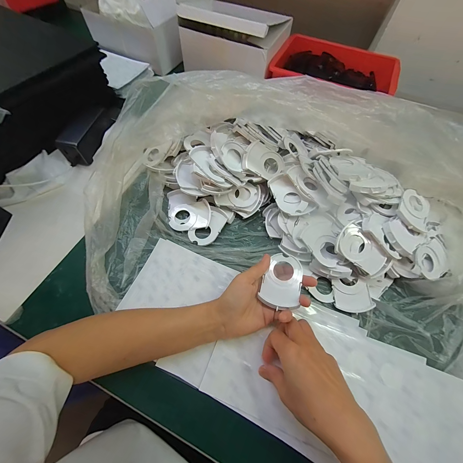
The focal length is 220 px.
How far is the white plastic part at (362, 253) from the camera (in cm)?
33.6
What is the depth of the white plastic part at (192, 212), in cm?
40.6
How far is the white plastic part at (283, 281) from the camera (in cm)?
31.6
